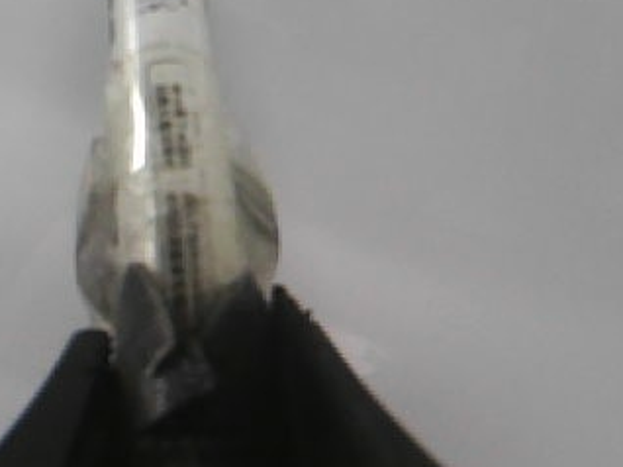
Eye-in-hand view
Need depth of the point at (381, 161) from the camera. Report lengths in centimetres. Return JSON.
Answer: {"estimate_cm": 23.4}
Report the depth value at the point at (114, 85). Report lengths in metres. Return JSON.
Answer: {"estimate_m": 0.179}
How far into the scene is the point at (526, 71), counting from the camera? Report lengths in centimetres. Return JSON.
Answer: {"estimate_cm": 22.9}
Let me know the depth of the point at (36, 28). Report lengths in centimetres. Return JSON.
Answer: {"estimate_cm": 24.2}
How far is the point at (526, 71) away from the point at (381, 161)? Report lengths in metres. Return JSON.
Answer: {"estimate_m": 0.039}
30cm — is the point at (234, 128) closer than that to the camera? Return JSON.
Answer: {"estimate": true}
